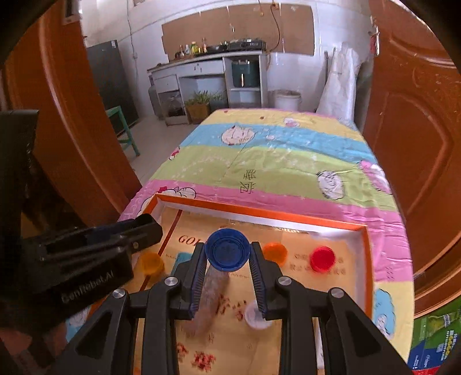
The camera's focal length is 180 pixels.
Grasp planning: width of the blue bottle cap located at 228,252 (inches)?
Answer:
The blue bottle cap located at 228,252 measures 1.2 inches across.
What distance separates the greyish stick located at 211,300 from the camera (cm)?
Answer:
The greyish stick located at 211,300 has a depth from the camera of 15.3 centimetres.
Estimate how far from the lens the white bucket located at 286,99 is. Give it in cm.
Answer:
The camera sees the white bucket located at 286,99 at a depth of 136.3 centimetres.
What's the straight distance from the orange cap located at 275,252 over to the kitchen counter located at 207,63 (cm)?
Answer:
The distance from the orange cap located at 275,252 to the kitchen counter located at 207,63 is 166.8 centimetres.
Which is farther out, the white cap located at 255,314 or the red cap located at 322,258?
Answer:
Measured from the camera, the farther of the white cap located at 255,314 and the red cap located at 322,258 is the red cap.
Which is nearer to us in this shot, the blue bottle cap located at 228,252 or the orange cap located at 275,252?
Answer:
Of the blue bottle cap located at 228,252 and the orange cap located at 275,252, the shallower in depth is the blue bottle cap.
